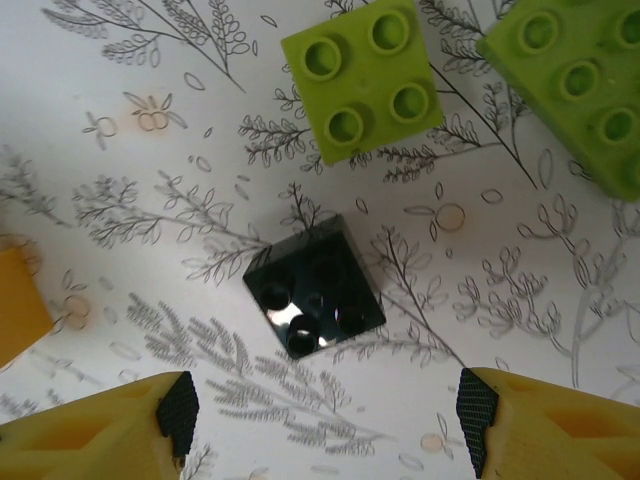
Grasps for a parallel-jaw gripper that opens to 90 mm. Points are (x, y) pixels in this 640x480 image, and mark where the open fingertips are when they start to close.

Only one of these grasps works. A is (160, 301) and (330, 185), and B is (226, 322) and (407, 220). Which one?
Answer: B

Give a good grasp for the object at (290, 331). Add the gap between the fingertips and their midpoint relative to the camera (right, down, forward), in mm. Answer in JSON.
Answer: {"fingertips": [[243, 314], [397, 247]], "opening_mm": 55, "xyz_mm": [-2, 14, 124]}

